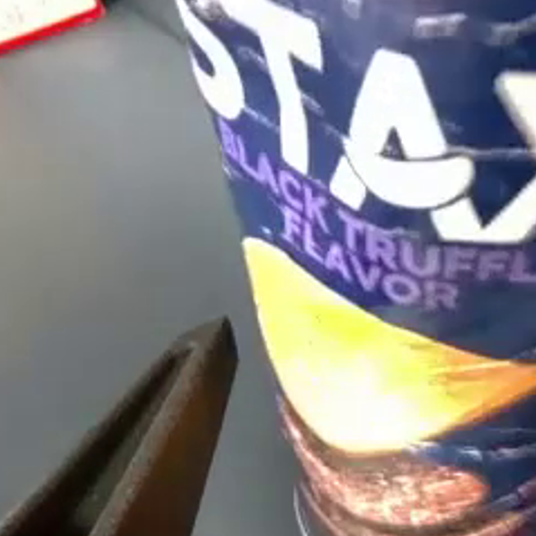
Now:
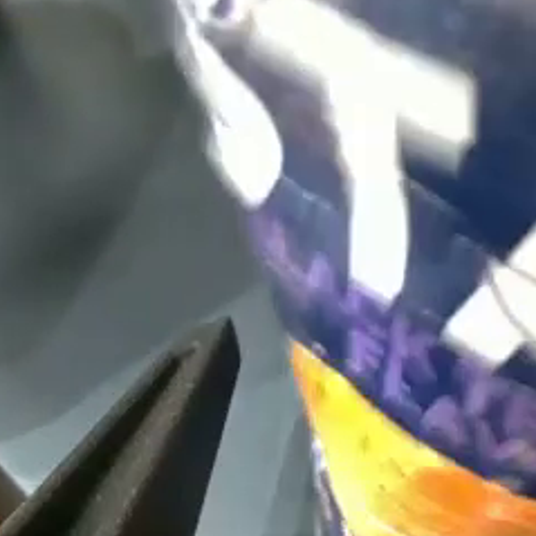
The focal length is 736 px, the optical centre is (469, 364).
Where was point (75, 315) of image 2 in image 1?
out of view
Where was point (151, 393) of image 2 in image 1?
on the gripper
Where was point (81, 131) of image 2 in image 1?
out of view
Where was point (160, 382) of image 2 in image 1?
on the gripper
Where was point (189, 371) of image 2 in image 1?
on the gripper
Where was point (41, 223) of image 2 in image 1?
out of view
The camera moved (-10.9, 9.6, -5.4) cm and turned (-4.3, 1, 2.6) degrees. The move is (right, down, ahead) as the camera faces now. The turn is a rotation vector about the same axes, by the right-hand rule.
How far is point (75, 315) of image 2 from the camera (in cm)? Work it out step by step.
Match in image 1: out of view, so can't triangulate
Depth by eye ≈ 18.8 cm
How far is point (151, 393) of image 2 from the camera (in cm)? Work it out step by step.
Match in image 1: it moves with the camera, so can't triangulate
Depth by eye ≈ 9.8 cm
